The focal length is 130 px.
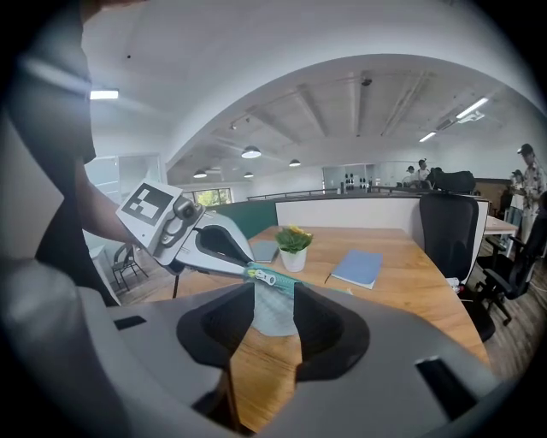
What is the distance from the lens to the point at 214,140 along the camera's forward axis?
3666mm

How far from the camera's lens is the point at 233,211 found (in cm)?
130.0

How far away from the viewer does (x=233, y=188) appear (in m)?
5.599

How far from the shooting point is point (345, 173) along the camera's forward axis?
4.821m

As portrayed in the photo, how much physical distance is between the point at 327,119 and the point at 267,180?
3.435 meters

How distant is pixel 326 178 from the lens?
17.218 ft

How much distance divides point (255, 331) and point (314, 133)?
18.903 ft

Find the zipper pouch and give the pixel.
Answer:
[274,307]

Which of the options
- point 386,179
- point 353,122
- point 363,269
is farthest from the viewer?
point 386,179

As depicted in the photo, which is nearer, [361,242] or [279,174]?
[361,242]

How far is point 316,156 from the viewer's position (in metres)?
5.101

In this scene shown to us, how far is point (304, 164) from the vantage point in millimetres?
5408

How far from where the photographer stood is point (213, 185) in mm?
5116

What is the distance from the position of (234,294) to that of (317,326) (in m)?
0.060

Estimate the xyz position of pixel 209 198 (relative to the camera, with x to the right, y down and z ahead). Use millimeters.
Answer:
(-2751, -926, 5099)

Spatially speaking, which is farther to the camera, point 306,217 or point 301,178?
point 301,178

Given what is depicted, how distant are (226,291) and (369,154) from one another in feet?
20.132

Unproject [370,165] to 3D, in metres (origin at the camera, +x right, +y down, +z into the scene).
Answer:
(3.828, -2.174, 4.246)
